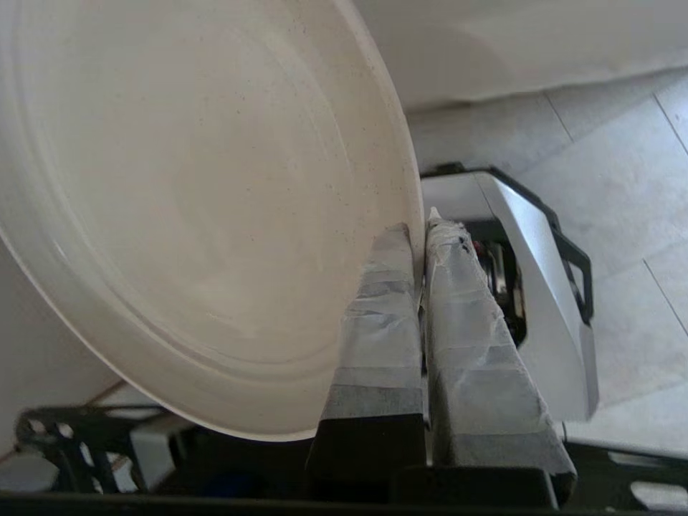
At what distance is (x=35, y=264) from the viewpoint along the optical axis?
0.707 ft

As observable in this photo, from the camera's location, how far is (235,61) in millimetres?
178

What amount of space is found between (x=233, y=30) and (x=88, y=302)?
140 mm

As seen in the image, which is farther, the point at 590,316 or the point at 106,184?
the point at 590,316

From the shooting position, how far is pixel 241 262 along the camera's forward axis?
0.710 feet

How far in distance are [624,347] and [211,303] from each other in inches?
47.16

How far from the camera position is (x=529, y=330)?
0.973 m

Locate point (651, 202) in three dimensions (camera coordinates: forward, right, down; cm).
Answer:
(97.4, 69.7, -12.6)

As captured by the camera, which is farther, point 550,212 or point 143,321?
point 550,212

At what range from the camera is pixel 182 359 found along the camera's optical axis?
0.223m

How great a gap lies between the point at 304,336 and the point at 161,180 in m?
0.096

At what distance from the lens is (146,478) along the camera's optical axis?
51.4 cm

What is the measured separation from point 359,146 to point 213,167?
75 millimetres

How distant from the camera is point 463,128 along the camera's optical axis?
110.7 cm

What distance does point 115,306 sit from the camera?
22.7cm

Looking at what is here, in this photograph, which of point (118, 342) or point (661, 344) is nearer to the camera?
point (118, 342)

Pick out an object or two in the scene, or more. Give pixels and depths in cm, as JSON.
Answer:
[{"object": "plate", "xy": [192, 200], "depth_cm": 21.4}]

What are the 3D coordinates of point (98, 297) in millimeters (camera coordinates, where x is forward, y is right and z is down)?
(225, -115, 18)
